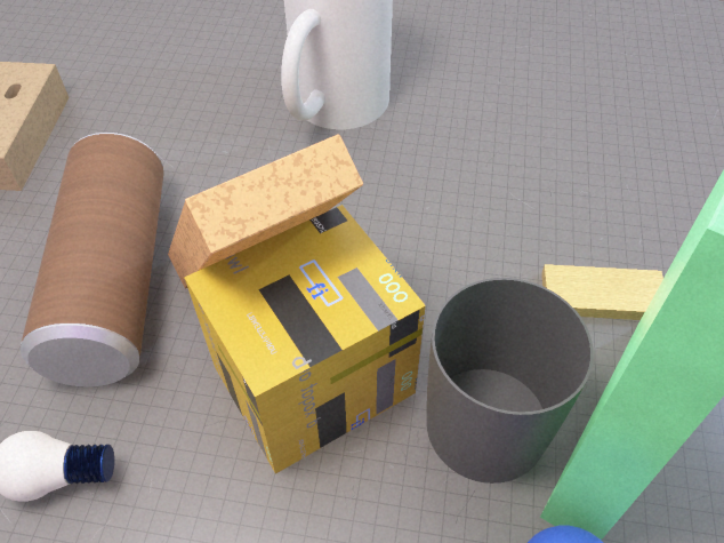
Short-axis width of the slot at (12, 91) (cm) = 0.8
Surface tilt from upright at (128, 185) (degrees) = 51
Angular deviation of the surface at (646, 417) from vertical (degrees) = 0
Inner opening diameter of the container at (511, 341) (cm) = 6.1
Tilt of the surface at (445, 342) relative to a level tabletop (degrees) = 88
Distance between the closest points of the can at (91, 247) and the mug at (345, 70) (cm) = 7.9
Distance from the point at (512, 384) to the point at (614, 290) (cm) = 8.1
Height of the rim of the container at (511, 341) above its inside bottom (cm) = 7.1
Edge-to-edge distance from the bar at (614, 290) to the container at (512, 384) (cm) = 4.5
